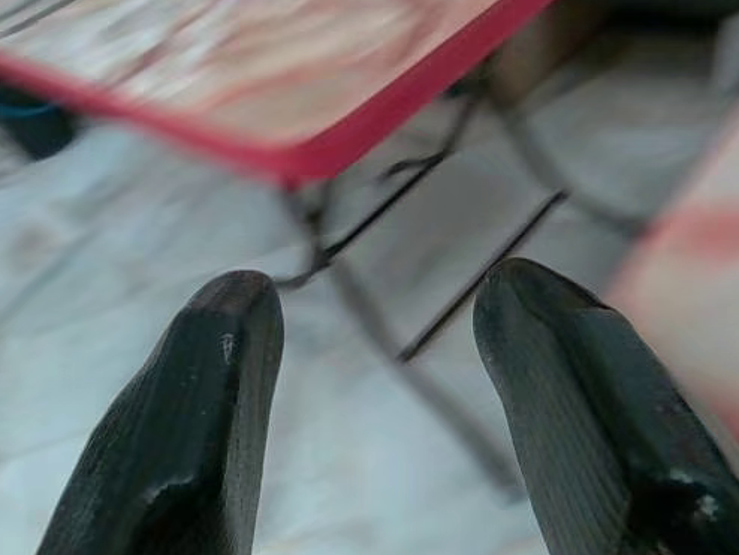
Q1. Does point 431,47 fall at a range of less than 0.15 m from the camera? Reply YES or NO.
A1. NO

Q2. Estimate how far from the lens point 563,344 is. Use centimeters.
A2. 7.7 cm

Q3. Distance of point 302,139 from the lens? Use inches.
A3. 7.6 in

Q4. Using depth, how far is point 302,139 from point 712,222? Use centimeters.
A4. 11.7 cm

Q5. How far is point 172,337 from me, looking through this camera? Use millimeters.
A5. 79 mm

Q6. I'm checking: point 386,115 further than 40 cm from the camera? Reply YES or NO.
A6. NO

